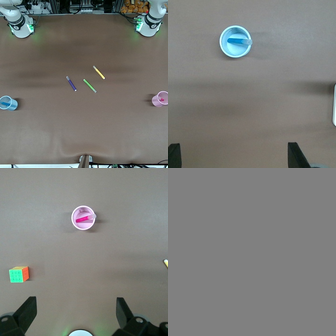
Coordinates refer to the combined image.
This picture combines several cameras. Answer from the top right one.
<question>Tell me how the hand must move, in its own frame, to be at the blue cup located at x=225, y=49. Use cm. Round it.</question>
<answer>Left 5 cm, up 11 cm, forward 40 cm.</answer>
